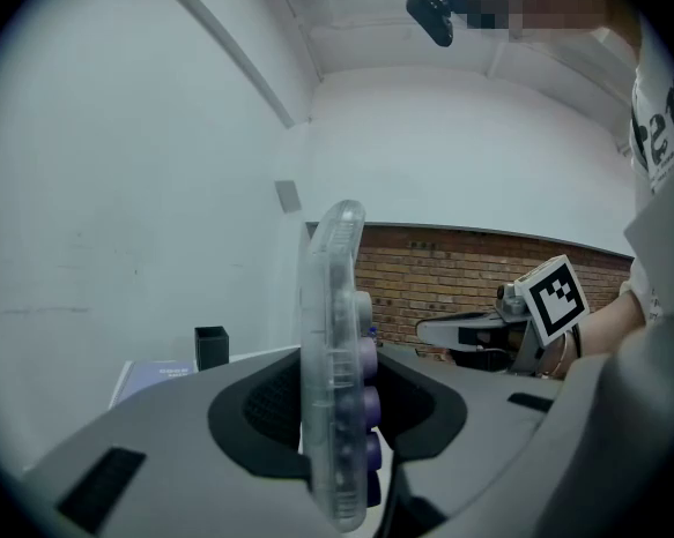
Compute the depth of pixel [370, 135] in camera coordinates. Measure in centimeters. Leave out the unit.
118.6
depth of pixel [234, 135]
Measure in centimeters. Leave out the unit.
71.5
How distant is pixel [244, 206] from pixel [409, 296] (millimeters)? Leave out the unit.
1249
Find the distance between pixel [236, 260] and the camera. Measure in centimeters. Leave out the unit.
88.5
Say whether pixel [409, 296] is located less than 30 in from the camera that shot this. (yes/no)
no
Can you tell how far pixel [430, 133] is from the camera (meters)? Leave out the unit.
1.072
